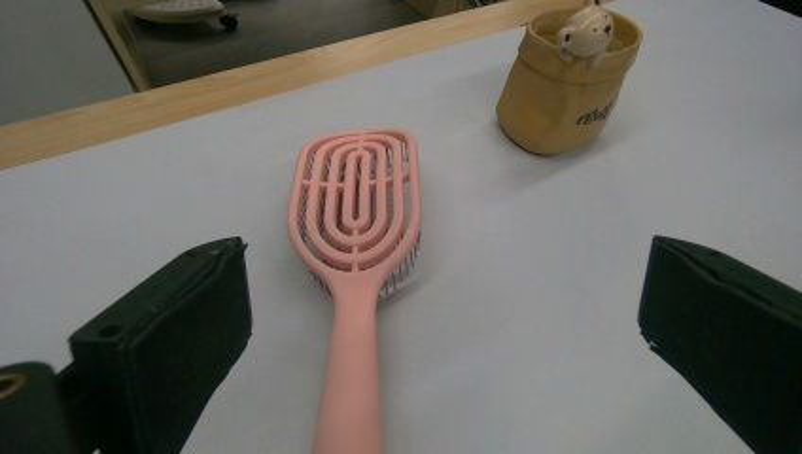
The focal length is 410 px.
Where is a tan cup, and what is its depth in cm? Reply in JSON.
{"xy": [555, 106], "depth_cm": 27.3}
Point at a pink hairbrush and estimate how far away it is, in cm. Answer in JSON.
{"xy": [354, 199], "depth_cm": 23.2}
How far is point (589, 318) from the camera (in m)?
0.222
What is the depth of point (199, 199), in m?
0.273
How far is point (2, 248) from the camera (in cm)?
24.4
